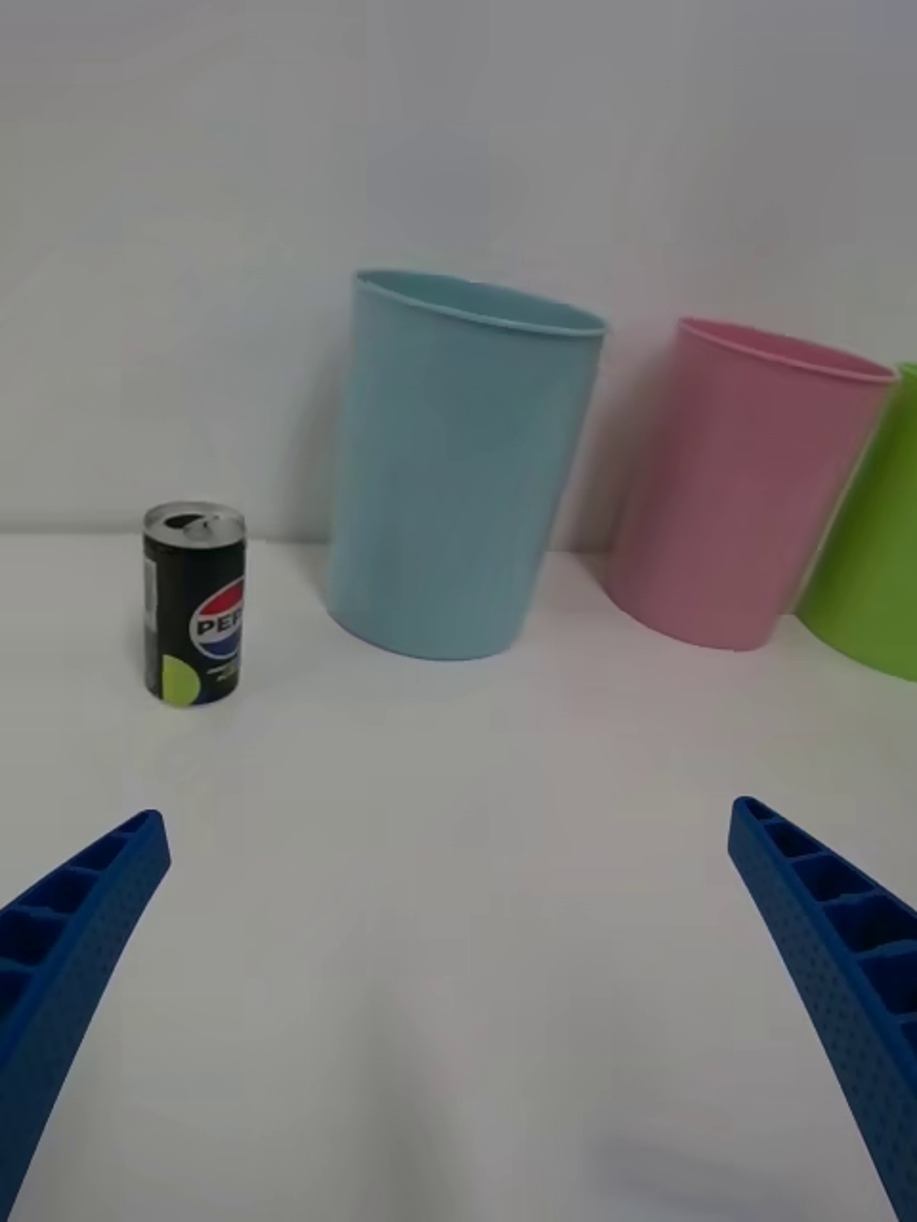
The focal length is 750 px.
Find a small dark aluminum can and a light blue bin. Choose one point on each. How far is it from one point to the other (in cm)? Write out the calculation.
Small dark aluminum can: pixel (195, 604), depth: about 38.4 cm
Light blue bin: pixel (459, 464), depth: about 43.7 cm
Gap in the image plane: about 15.8 cm
Depth gap = 43.7 - 38.4 = 5.3 cm
Distance = sqrt(gap in the image plane^2 + depth gap^2) = sqrt(15.8^2 + 5.3^2) = 16.7 cm
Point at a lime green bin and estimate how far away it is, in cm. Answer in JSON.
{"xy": [870, 554], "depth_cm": 60.6}
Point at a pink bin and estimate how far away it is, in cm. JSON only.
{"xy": [746, 485], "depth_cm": 53.4}
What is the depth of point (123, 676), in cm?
42.9
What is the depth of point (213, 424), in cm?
56.0
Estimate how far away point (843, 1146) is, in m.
0.274
